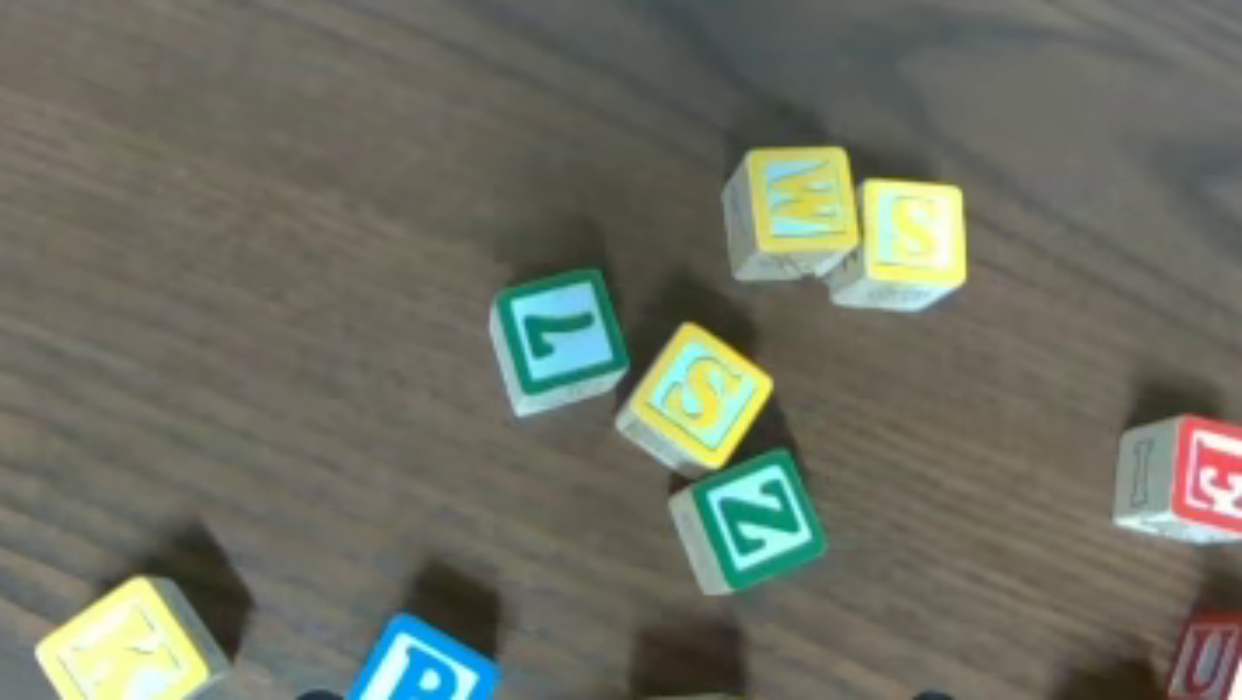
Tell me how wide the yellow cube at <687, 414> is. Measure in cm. Approx. 3.1cm.
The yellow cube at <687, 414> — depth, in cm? Approx. 30.3cm.
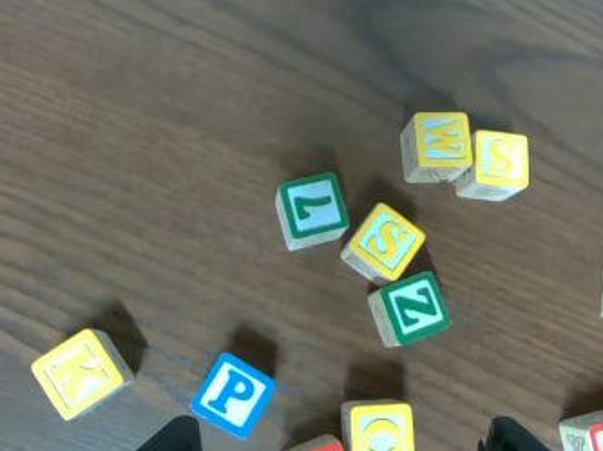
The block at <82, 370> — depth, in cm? Approx. 26.3cm.
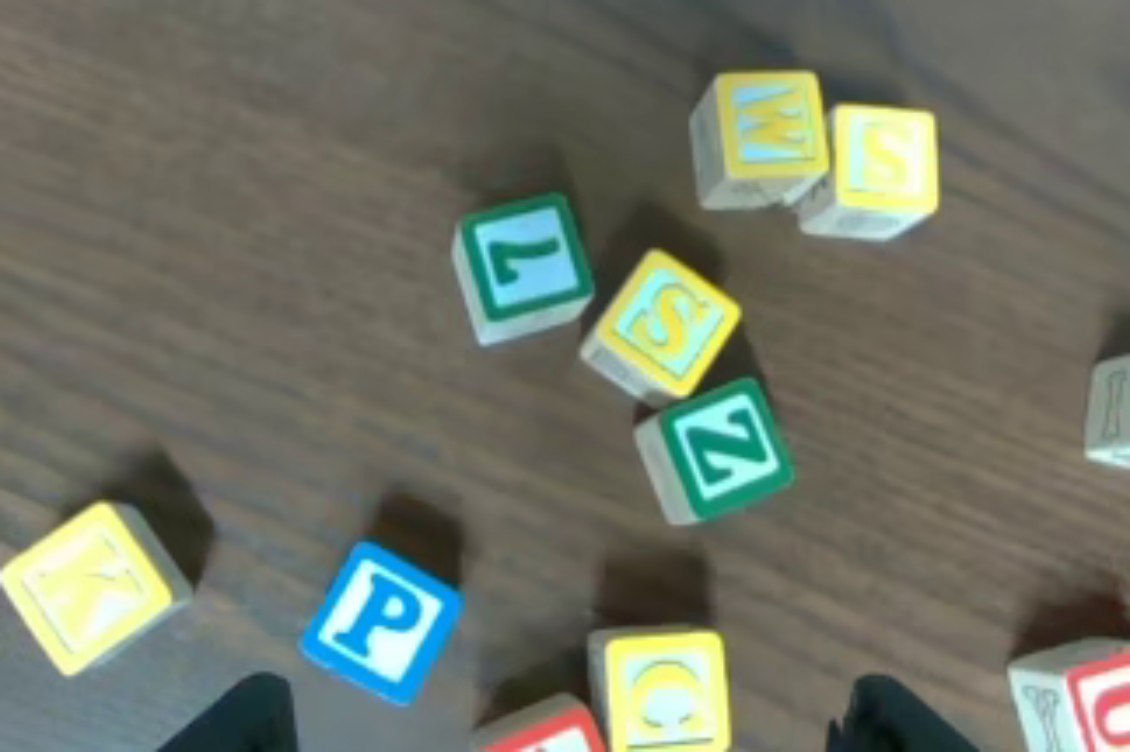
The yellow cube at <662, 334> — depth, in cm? Approx. 30.0cm.
